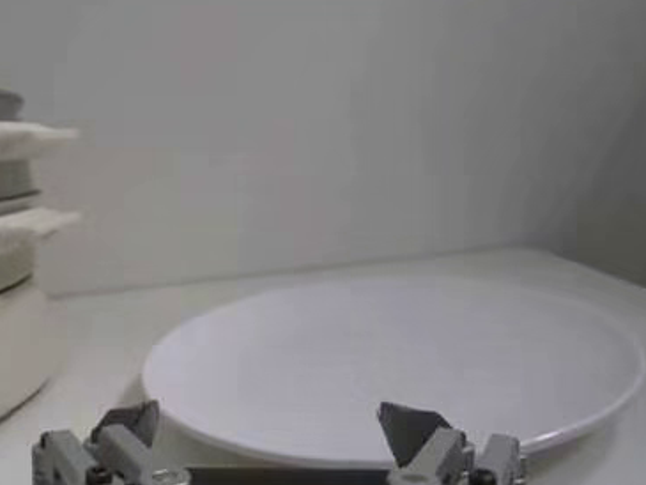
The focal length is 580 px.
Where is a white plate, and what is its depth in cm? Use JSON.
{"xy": [399, 360], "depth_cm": 42.6}
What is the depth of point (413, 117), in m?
0.697
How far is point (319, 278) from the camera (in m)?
0.705
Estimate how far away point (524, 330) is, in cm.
41.9
